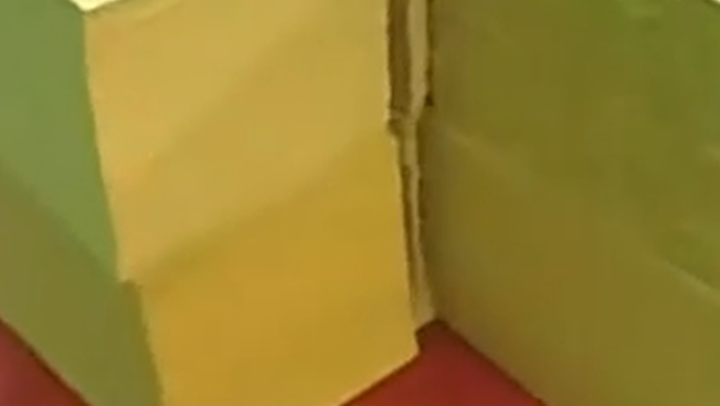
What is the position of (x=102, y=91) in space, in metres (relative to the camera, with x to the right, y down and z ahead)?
(-0.079, -0.034, 0.455)

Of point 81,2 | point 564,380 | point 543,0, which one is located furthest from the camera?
point 564,380

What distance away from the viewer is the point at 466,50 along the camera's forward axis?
53.2cm

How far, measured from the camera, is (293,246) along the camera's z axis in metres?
0.53

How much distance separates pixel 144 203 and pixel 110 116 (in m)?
0.04

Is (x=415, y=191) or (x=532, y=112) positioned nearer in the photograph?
(x=532, y=112)

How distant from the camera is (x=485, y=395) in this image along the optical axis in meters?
0.59

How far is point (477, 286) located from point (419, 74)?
3.67 inches

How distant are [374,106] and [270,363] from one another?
10.5 centimetres

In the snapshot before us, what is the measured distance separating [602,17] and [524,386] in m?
0.18

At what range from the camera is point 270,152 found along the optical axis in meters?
0.51

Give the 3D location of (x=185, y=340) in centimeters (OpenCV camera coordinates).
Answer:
(-6.1, 4.8, 52.5)

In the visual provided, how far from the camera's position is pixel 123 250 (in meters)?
0.49

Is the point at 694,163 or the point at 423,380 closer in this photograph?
the point at 694,163

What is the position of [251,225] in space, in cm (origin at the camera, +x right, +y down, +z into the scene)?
(-3.8, 0.8, 51.9)

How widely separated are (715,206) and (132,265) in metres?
0.19

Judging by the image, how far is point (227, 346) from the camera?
1.762 ft

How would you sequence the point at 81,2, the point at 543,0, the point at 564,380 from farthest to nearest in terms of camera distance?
the point at 564,380 > the point at 543,0 > the point at 81,2

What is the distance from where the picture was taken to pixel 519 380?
0.59m

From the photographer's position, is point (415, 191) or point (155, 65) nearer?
point (155, 65)

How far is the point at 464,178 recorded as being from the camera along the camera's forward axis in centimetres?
56.6

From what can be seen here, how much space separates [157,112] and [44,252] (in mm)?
96

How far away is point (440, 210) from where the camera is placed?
0.59m
